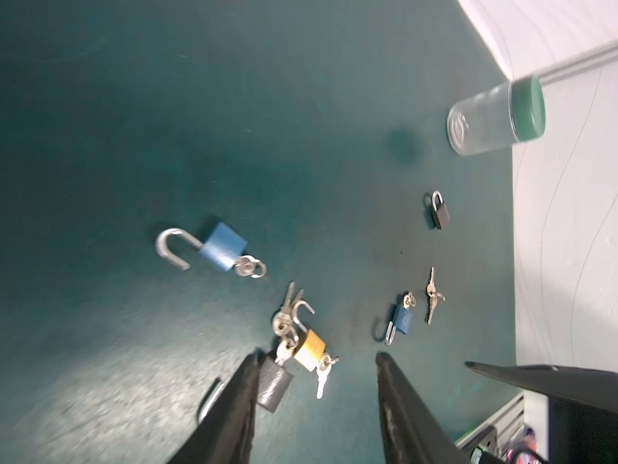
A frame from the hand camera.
Question: Can you tell me whether the large blue padlock at (224,245) or the small black padlock at (440,215) is closer to the gripper's fingertips?
Answer: The large blue padlock

Question: Select the object farther from the gripper's fingertips: the brass padlock at (309,352) or the green lid.
Answer: The green lid

